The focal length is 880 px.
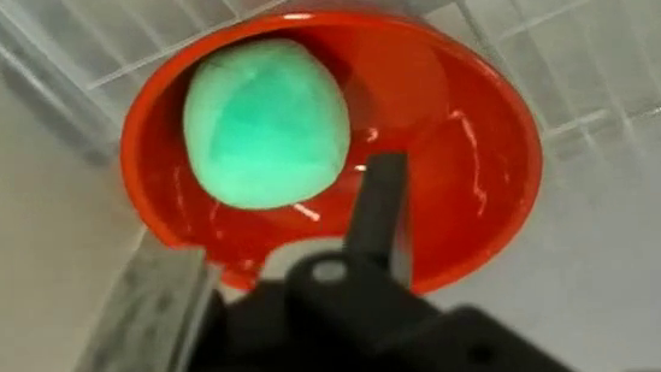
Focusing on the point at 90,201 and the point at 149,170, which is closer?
the point at 149,170

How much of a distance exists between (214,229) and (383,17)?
0.455 feet

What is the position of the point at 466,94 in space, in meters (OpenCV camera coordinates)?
(0.055, -0.037, 0.355)

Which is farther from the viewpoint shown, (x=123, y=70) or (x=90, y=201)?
(x=90, y=201)

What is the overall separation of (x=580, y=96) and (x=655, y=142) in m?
0.048

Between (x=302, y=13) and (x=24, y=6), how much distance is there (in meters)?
0.134

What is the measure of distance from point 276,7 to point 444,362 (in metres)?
0.290

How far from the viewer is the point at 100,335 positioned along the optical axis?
0.110 m

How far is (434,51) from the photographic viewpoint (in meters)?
0.347

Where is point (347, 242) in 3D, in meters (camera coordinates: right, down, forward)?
(0.003, 0.008, 0.129)

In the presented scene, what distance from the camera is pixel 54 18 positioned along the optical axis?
1.242ft

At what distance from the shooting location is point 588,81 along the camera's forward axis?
1.229 feet

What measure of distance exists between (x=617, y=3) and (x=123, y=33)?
20.3cm

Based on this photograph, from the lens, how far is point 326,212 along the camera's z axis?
0.404 m

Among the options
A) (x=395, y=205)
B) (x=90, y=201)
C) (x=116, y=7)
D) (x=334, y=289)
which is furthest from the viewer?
(x=90, y=201)

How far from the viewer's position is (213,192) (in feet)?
1.184

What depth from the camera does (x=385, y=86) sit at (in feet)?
1.229

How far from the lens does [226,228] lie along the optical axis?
1.327 feet

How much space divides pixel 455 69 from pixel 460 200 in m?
0.065

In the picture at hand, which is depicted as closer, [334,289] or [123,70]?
[334,289]

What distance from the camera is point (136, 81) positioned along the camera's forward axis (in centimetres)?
39.9

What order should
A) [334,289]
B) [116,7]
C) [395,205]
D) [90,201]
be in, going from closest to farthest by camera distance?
[334,289] < [395,205] < [116,7] < [90,201]

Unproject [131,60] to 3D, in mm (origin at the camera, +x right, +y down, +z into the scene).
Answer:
(-82, -54, 391)
